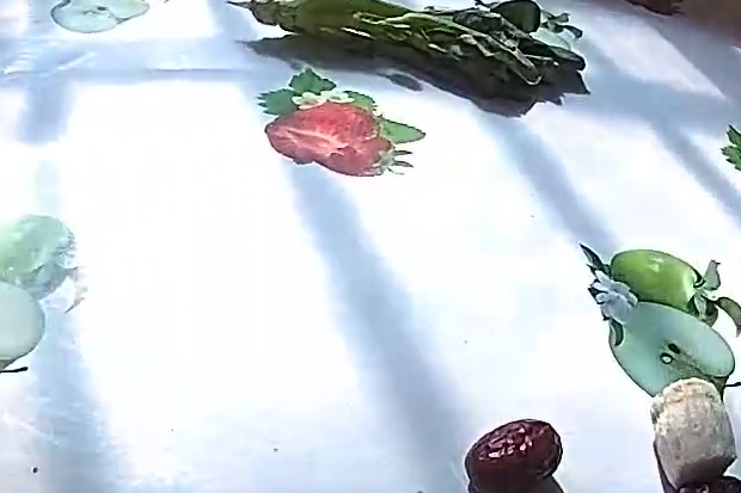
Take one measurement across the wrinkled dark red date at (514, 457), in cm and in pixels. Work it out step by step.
Physical span ≈ 3.1 cm
Edges: (469, 480), (559, 435)
Apparent span = √((559 − 469)² + (480 − 435)²) = 101 px
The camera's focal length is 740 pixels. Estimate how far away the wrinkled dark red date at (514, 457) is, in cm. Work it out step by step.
Depth = focal length × physical span ÷ apparent span = 740 × 3.1 ÷ 101 = 22.7 cm
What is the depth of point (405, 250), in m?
0.287
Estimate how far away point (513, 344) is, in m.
0.264
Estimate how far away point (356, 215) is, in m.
0.296
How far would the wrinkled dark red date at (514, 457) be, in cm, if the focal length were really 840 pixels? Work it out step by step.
Depth = focal length × physical span ÷ apparent span = 840 × 3.1 ÷ 101 = 25.8 cm
